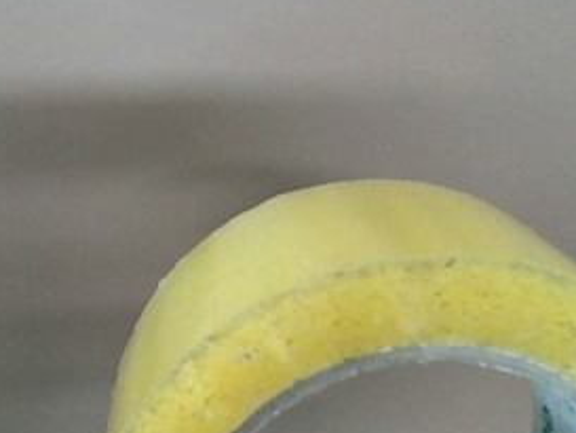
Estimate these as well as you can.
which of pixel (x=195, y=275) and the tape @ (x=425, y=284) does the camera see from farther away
pixel (x=195, y=275)
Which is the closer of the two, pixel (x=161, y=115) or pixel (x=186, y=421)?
pixel (x=186, y=421)
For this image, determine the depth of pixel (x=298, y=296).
0.125 m
